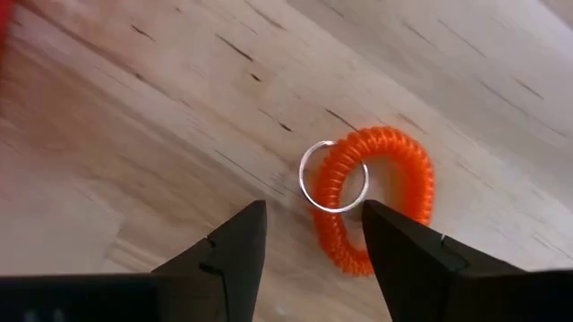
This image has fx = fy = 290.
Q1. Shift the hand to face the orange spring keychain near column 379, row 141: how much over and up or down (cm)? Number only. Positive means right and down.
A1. 1.9, -2.8

